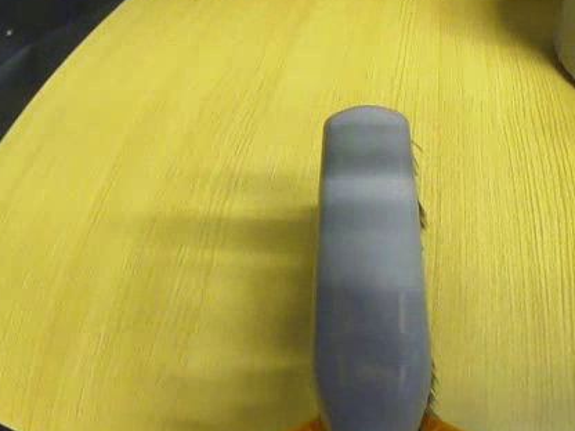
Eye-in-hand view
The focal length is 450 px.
The small grey broom at pixel (366, 268) — depth? Answer in a sentence.
Answer: I'd estimate 129 millimeters.
What distance is there between the small grey broom at pixel (366, 268) and the yellow desktop at pixel (155, 238)? Tell me briefly.
Answer: Straight line: 243 millimeters.
Depth check: which is nearer the camera, the yellow desktop at pixel (155, 238) or point (144, 68)? Answer in a sentence.
Answer: Pretty sure it's the yellow desktop at pixel (155, 238).
What is the Euclidean distance between point (278, 60) and point (144, 68)? Tell me briefly.
Answer: Close to 165 millimeters.
From where the camera is, is point (404, 239) the more distant one compared to point (277, 399)? True or false?
Answer: False
Which of these is closer to the viewer: point (4, 267) or point (531, 218)? Answer in a sentence.
Answer: Point (531, 218) is nearer the lens.
farther from camera: point (299, 230) than point (278, 60)? True or false?
Answer: False
